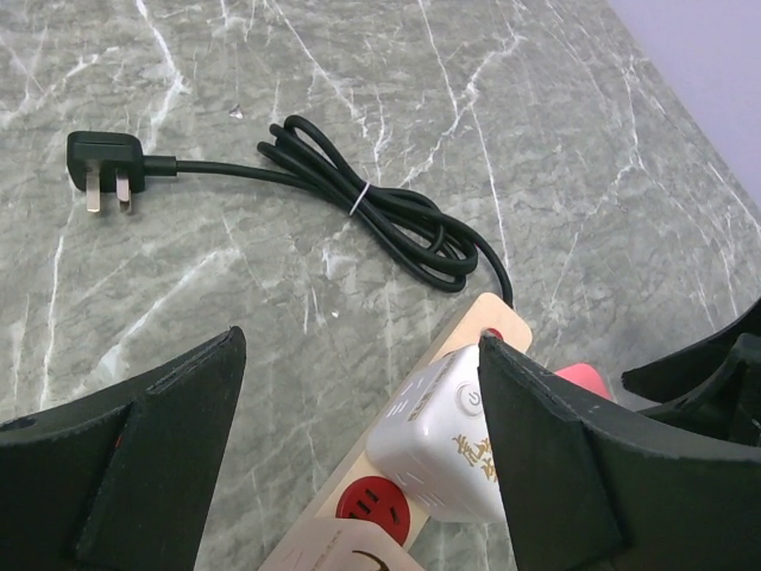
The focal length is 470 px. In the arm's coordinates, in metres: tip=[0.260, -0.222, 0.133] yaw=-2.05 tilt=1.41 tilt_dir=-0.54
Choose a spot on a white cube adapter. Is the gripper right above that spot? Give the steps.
White cube adapter: pixel (458, 434)
Going straight down, the gripper lands at: (278, 424)
Gap right in the image ≈ 0.053 m
Gap up in the image ≈ -0.017 m
Image right, in the arm's axes = (cos(yaw), sin(yaw)) = (cos(-2.05), sin(-2.05)) = (-0.461, -0.887)
Image up, in the arm's axes = (-sin(yaw), cos(yaw)) = (0.887, -0.461)
Move = gap right × image right + gap up × image up = 0.053 × (-0.461, -0.887) + (-0.017) × (0.887, -0.461) = (-0.040, -0.039) m
New position = tip + move = (0.260, -0.222) + (-0.040, -0.039) = (0.220, -0.261) m
Distance to move = √((-0.040)² + (-0.039)²) = 0.056 m
Lined up (within 0.02 m)? 0.056 ≥ 0.02, so no
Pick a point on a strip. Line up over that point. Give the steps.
Strip: pixel (494, 319)
Going straight down, the gripper lands at: (278, 424)
Gap right in the image ≈ 0.120 m
Gap up in the image ≈ 0.073 m
Image right, in the arm's axes = (cos(yaw), sin(yaw)) = (cos(-2.05), sin(-2.05)) = (-0.461, -0.887)
Image up, in the arm's axes = (-sin(yaw), cos(yaw)) = (0.887, -0.461)
Move = gap right × image right + gap up × image up = 0.120 × (-0.461, -0.887) + 0.073 × (0.887, -0.461) = (0.009, -0.140) m
New position = tip + move = (0.260, -0.222) + (0.009, -0.140) = (0.269, -0.362) m
Distance to move = √(0.009² + (-0.140)²) = 0.140 m
Lined up to begin with (within 0.02 m)? 0.140 ≥ 0.02, so no
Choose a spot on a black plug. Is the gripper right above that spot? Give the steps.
Black plug: pixel (108, 161)
Going straight down, the gripper lands at: (278, 424)
Gap right in the image ≈ -0.111 m
Gap up in the image ≈ 0.115 m
Image right, in the arm's axes = (cos(yaw), sin(yaw)) = (cos(-2.05), sin(-2.05)) = (-0.461, -0.887)
Image up, in the arm's axes = (-sin(yaw), cos(yaw)) = (0.887, -0.461)
Move = gap right × image right + gap up × image up = -0.111 × (-0.461, -0.887) + 0.115 × (0.887, -0.461) = (0.153, 0.045) m
New position = tip + move = (0.260, -0.222) + (0.153, 0.045) = (0.413, -0.177) m
Distance to move = √(0.153² + 0.045²) = 0.159 m
Lined up (within 0.02 m)? 0.159 ≥ 0.02, so no
